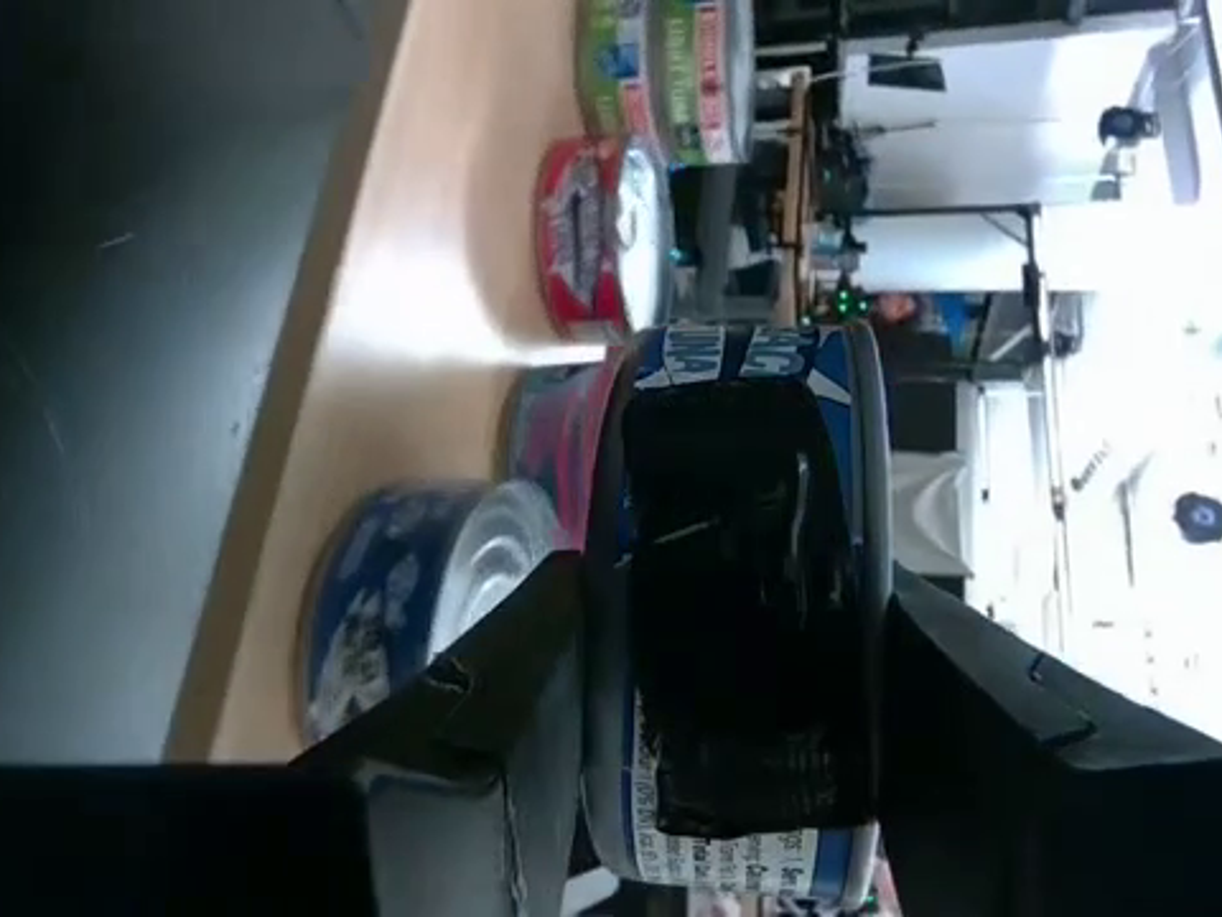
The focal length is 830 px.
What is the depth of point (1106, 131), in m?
4.201
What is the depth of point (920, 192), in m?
4.448
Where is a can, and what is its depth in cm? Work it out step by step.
Pixel: (436, 546)
Edges: (298, 667), (514, 481)
Size in pixels = √((514 - 298)² + (667 - 481)²) = 285 px
Actual size ≈ 6.5 cm
Depth = focal length × actual size / size in pixels = 830 × 6.5 / 285 = 18.9 cm
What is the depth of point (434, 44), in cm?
23.5
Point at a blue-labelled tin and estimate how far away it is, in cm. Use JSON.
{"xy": [810, 862], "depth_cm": 9.1}
